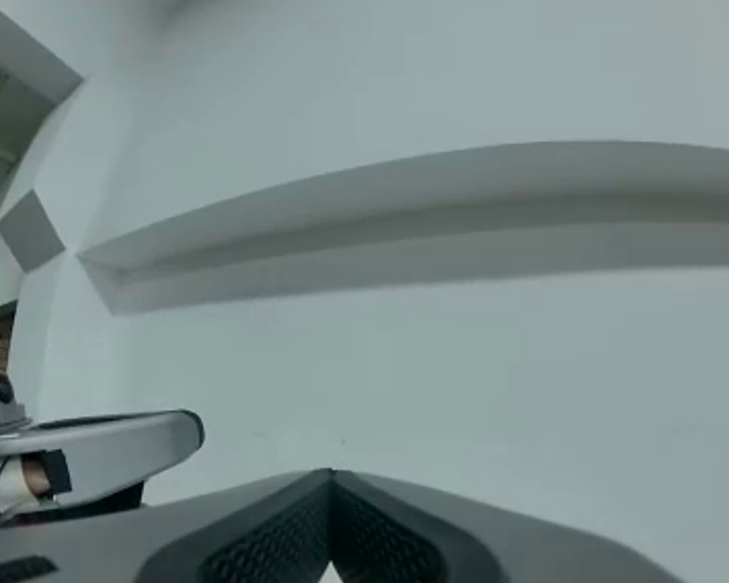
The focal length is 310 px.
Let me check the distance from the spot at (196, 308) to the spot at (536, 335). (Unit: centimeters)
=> I'd say 72.7cm.
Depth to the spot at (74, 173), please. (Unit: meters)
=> The spot at (74, 173) sits about 0.678m away.
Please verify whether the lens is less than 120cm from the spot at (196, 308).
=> Yes.
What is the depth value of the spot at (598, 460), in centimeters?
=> 39.6cm or so.
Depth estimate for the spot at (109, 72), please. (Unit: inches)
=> About 31.0in.
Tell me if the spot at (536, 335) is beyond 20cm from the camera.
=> Yes.
